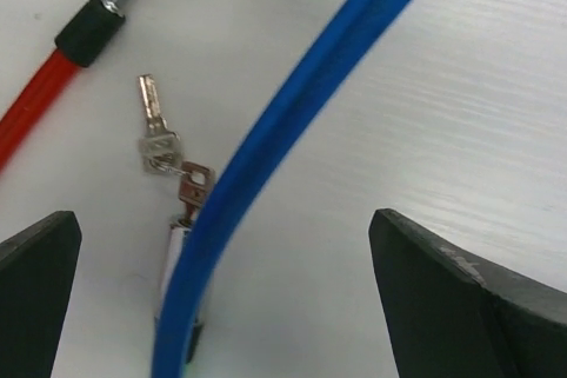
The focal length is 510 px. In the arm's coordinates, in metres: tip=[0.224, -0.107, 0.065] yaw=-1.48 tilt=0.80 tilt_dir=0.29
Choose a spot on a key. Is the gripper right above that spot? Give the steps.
Key: pixel (159, 144)
Going straight down, the gripper lands at: (253, 189)
Error right in the picture ≈ -0.038 m
Error up in the picture ≈ 0.017 m
Picture right, in the arm's axes = (cos(yaw), sin(yaw)) = (cos(-1.48), sin(-1.48)) = (0.091, -0.996)
Picture up, in the arm's axes = (-sin(yaw), cos(yaw)) = (0.996, 0.091)
Move = error right × picture right + error up × picture up = -0.038 × (0.091, -0.996) + 0.017 × (0.996, 0.091) = (0.013, 0.039) m
Target = tip + move = (0.224, -0.107) + (0.013, 0.039) = (0.237, -0.068) m
Distance to move = √(0.013² + 0.039²) = 0.041 m
Lined up (within 0.02 m)? 0.041 ≥ 0.02, so no
